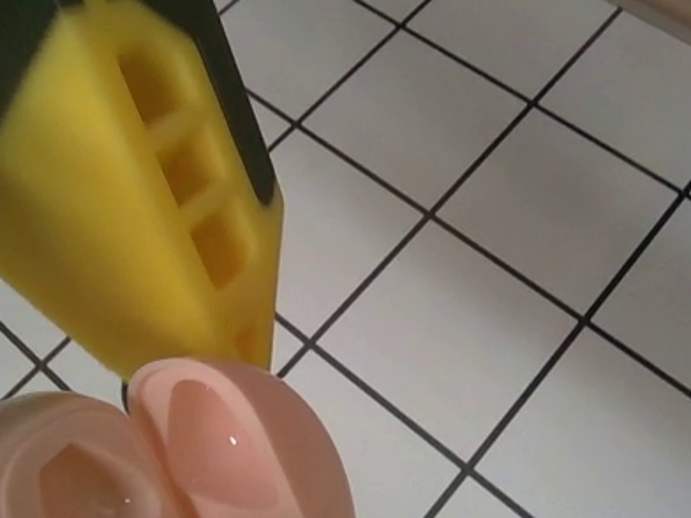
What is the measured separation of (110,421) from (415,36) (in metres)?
0.416

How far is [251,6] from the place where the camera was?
47.2 cm

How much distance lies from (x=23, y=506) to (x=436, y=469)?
27.3 cm

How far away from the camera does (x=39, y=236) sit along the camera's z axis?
0.105 m

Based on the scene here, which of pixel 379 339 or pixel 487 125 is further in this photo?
pixel 487 125

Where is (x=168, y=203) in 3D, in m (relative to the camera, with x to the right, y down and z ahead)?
(-0.023, -0.007, 0.092)

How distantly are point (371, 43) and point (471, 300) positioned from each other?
0.186m

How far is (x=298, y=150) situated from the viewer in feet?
1.363

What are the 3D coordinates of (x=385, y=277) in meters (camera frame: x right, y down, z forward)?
(0.021, 0.010, 0.374)

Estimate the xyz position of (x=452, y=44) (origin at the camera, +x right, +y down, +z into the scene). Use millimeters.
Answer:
(66, -133, 452)

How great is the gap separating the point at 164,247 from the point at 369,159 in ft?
1.066

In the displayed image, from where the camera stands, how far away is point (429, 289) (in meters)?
0.370

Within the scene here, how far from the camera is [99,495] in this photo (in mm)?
82

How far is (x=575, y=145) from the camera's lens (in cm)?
41.4

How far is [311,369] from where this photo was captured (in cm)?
34.9

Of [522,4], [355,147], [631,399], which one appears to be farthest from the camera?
[522,4]

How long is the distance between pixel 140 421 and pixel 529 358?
0.959 ft

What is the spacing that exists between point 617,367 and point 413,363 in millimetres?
101

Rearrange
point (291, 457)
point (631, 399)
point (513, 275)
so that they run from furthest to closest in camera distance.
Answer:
point (513, 275) → point (631, 399) → point (291, 457)

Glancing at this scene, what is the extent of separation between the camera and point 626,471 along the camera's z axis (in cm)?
32.3

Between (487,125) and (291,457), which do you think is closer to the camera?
(291,457)

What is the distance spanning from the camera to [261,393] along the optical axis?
0.260ft

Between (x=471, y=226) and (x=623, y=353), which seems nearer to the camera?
(x=623, y=353)
